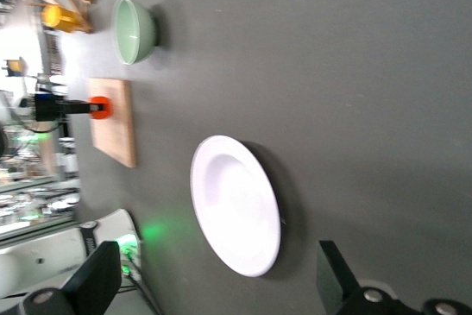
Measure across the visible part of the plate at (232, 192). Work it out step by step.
Real size ≈ 21.8 cm
Edge pixels: (212, 136), (258, 275)
Apparent size = √((258 − 212)² + (275 − 136)²) = 146 px
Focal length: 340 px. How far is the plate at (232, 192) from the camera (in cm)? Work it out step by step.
Depth = focal length × real size / apparent size = 340 × 21.8 / 146 = 50.8 cm
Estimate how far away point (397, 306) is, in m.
0.102
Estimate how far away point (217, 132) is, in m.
0.574
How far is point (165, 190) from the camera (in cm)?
78.1
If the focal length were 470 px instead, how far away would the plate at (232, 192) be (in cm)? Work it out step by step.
Depth = focal length × real size / apparent size = 470 × 21.8 / 146 = 70.2 cm
